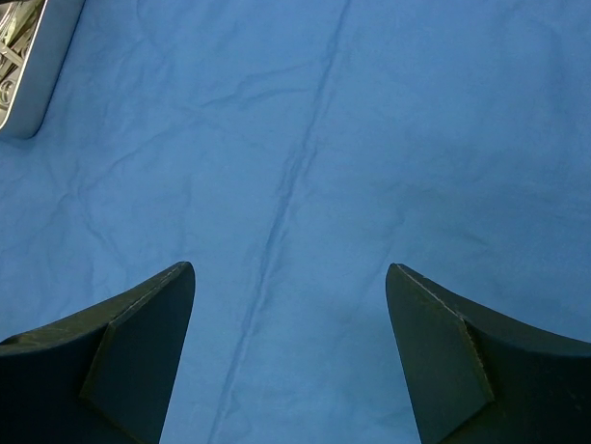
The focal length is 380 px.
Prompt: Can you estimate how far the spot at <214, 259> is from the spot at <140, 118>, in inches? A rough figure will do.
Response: 7 inches

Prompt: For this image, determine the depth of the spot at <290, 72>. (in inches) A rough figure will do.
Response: 14 inches

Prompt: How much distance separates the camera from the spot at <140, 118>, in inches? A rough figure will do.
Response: 16 inches

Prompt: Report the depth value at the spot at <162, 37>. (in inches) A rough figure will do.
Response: 16 inches

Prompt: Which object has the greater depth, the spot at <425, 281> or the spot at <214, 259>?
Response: The spot at <214, 259>

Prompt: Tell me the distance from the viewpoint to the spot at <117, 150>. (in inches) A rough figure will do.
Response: 16 inches

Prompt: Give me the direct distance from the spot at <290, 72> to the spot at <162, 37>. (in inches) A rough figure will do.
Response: 6 inches

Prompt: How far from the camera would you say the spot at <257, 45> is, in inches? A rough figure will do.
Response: 14 inches

